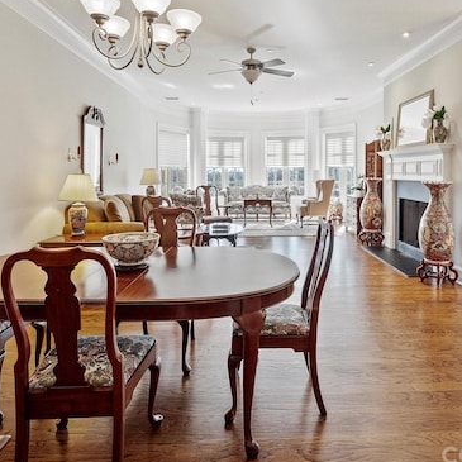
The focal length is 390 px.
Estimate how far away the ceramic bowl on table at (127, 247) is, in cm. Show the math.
Opposite edges: (102, 245), (159, 242)
Real size: about 29.8 cm
Size in the image = sqrt((159 - 102)^2 + (245 - 242)^2) = 57 px
Depth = focal length * real size / size in the image = 390 * 29.8 / 57 = 203.9 cm
